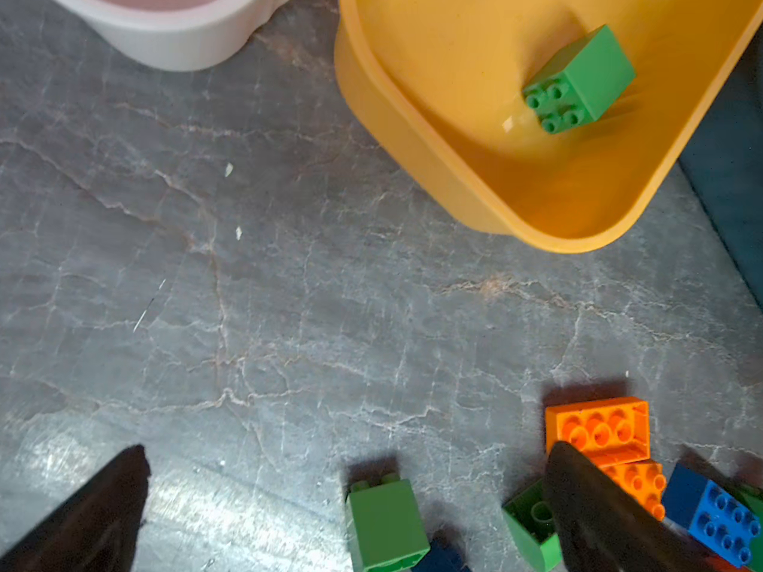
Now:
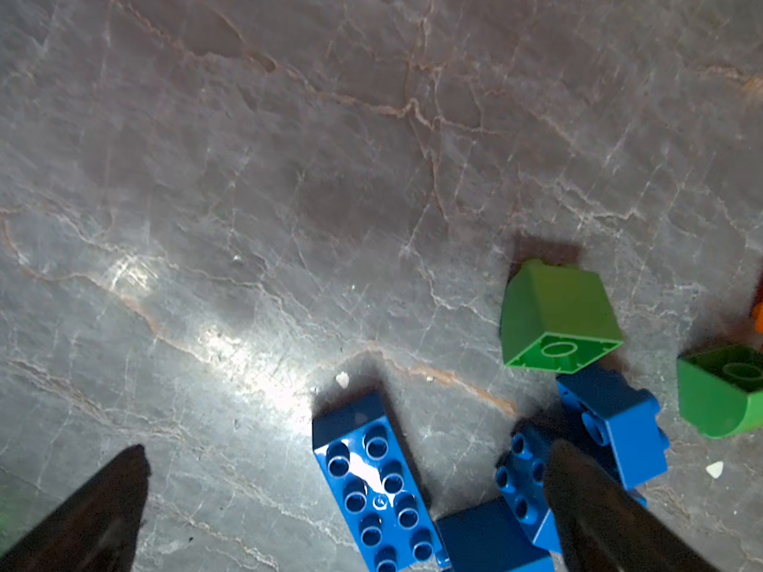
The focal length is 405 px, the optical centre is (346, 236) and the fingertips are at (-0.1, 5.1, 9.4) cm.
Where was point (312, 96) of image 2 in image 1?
[138, 416]
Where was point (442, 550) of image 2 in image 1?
out of view
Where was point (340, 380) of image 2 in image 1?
out of view
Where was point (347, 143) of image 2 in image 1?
[178, 443]
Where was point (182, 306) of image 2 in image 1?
out of view
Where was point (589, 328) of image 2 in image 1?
[401, 547]
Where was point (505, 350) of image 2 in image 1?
[353, 569]
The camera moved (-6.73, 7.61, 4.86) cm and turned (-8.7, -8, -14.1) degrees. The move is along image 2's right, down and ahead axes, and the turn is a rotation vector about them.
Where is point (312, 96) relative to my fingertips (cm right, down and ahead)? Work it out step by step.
Same point in image 1: (138, 416)
Lens distortion: small, but non-square pixels can throw off triangulation
Estimated depth ≈ 15.6 cm
Right of the camera ≈ -1.3 cm
Down from the camera ≈ -5.1 cm
Offset = (right, down, depth) - fingertips = (-1.3, -5.1, 15.6) - (-0.1, 5.1, 9.4) = (-1.2, -10.2, 6.2) cm
Between the fingers? no
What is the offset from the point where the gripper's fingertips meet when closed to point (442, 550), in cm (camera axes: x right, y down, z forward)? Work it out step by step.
Same point in image 1: out of view, so can't triangulate
Estimated depth ≈ 18.1 cm
Right of the camera ≈ 4.3 cm
Down from the camera ≈ 13.2 cm
Offset = (right, down, depth) - fingertips = (4.3, 13.2, 18.1) - (-0.1, 5.1, 9.4) = (4.4, 8.1, 8.7) cm
Between the fingers? no
